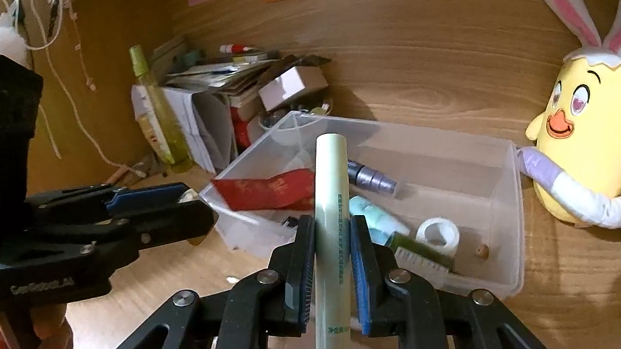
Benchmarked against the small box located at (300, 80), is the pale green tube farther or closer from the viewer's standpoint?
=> Closer.
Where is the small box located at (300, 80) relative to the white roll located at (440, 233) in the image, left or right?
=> Left.
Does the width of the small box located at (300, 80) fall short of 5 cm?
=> Yes.
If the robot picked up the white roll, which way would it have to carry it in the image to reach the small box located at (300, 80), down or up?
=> Up.
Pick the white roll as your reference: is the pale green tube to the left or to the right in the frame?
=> Left.
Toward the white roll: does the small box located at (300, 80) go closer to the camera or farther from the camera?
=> Closer.
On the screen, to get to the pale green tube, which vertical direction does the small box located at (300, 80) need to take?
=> Down.
